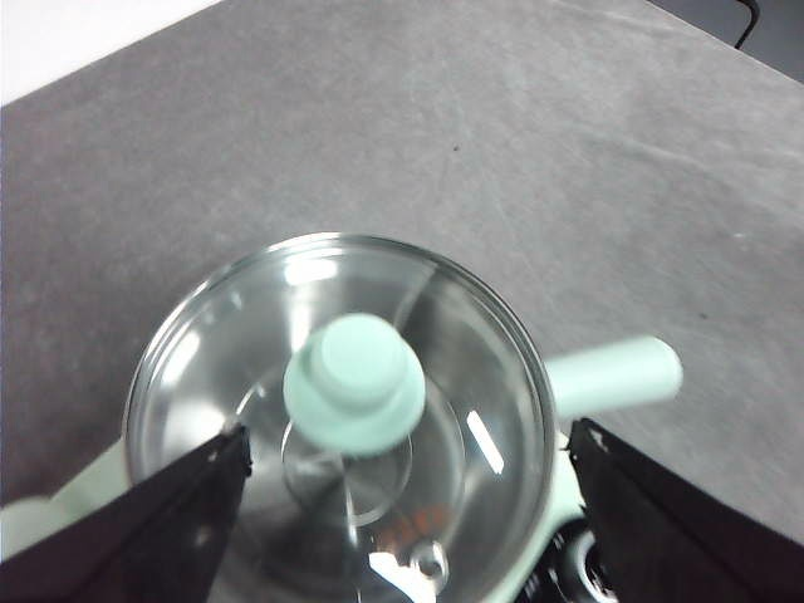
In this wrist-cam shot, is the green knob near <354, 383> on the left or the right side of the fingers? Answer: Left
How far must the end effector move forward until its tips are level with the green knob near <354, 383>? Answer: 55 mm
